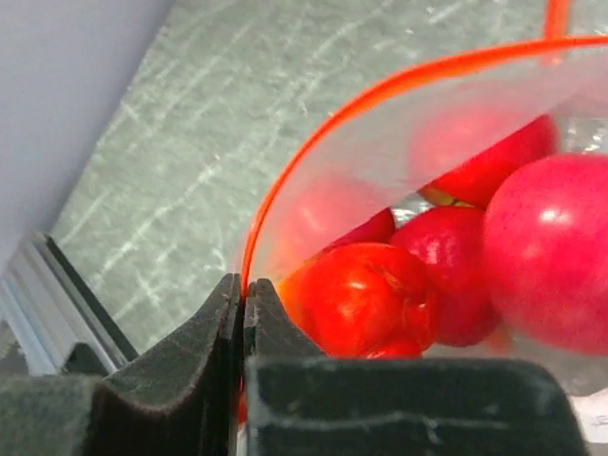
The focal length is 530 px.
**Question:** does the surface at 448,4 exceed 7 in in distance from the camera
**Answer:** Yes.

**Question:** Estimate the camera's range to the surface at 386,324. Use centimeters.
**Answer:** The surface at 386,324 sits about 21.5 cm away.

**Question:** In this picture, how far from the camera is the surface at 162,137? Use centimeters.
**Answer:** The camera is 53.2 cm from the surface at 162,137.

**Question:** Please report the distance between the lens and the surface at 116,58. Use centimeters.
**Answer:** It's 59.7 cm away.

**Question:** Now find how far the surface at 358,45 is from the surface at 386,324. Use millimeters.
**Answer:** Roughly 278 mm in a straight line.

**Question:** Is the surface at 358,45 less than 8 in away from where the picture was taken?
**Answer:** No.

